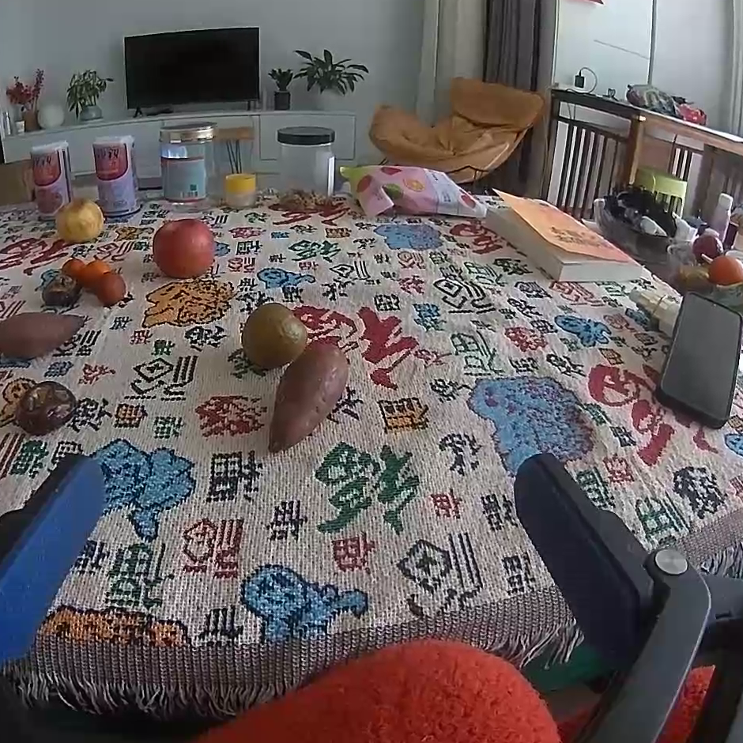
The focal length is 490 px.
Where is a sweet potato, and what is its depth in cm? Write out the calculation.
Pixel: (314, 385)
Endpoints: (280, 379), (325, 416)
Apparent size = √((325 - 280)² + (416 - 379)²) = 58 px
Real size ≈ 3.7 cm
Depth = focal length · real size / apparent size = 490 · 3.7 / 58 = 31.3 cm
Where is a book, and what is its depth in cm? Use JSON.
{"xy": [564, 249], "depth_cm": 49.9}
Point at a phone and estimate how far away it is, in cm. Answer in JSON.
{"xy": [700, 374], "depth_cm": 31.4}
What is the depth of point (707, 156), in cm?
226.2
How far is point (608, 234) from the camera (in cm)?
80.4
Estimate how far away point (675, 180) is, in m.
1.612
